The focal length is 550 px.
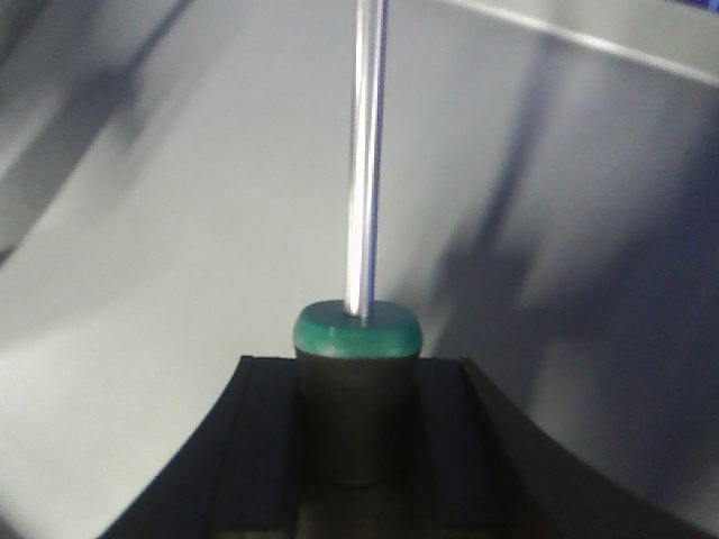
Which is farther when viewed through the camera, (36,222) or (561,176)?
(36,222)

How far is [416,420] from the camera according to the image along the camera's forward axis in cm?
10.7

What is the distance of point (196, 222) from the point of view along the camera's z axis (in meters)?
0.20

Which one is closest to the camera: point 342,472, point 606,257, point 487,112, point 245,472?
point 245,472

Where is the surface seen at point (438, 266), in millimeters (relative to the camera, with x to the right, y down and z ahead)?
(26, 5, 179)

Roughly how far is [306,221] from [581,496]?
13.8cm

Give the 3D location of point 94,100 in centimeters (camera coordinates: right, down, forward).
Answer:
(-10.8, -6.2, 22.9)

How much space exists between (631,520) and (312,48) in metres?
0.19

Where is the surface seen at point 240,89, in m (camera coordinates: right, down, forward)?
(-0.045, -0.062, 0.214)

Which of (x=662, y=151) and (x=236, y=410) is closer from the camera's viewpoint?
(x=236, y=410)

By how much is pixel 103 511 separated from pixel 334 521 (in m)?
0.12

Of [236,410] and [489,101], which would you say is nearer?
[236,410]

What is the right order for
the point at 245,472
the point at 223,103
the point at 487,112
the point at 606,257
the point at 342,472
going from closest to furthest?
the point at 245,472
the point at 342,472
the point at 606,257
the point at 487,112
the point at 223,103

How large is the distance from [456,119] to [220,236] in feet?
0.30

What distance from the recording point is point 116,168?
0.717ft

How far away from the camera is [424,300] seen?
0.18 m

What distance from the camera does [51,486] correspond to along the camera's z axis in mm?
189

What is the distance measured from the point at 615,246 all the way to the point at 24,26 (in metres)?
0.26

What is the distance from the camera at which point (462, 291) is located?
0.573ft

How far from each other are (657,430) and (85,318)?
0.624 feet

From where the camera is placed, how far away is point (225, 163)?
8.16 inches

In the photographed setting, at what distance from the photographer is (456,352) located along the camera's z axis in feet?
0.56

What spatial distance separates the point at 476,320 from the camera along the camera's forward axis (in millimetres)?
171
